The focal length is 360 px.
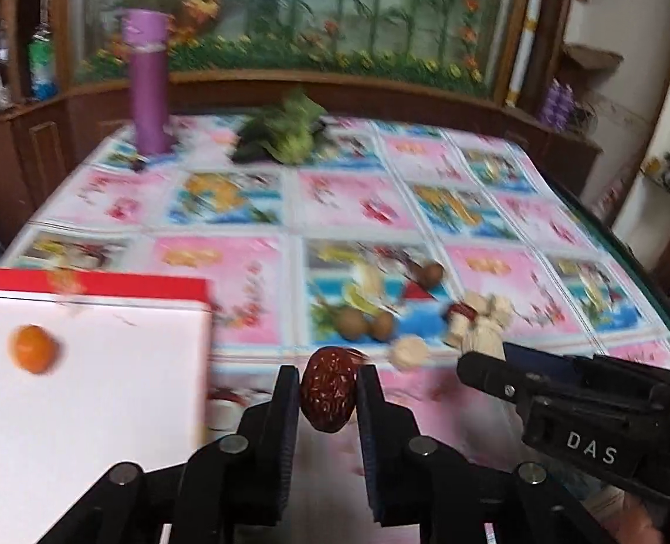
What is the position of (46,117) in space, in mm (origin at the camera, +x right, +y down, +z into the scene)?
(-1094, -610, 953)

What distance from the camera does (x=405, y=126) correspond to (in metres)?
0.63

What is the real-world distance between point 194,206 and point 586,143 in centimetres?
174.7

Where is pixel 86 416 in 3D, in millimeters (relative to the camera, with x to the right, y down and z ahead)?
(-149, 85, 166)

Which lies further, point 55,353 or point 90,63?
point 90,63

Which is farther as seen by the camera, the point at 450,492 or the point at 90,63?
the point at 90,63

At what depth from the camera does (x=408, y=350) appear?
239 millimetres

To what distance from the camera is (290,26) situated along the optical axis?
111.6 cm

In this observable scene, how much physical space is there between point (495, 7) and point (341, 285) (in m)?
1.57

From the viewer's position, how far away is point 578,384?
0.15 meters

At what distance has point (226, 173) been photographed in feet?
1.43

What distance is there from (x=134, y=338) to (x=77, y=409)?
0.222 ft

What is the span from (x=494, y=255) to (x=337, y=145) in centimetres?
30.7

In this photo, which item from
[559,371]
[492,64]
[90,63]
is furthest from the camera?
[492,64]

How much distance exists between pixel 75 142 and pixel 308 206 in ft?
4.33

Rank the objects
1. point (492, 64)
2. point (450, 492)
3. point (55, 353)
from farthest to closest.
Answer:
point (492, 64) > point (55, 353) > point (450, 492)

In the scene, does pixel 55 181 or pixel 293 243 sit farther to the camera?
pixel 55 181

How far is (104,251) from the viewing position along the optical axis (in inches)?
11.56

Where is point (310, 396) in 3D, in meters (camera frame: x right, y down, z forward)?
(-0.008, 0.041, 0.114)

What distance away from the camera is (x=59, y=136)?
41.15 inches

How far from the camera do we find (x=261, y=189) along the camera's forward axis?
414 millimetres

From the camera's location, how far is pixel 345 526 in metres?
0.15

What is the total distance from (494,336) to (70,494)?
0.992 feet
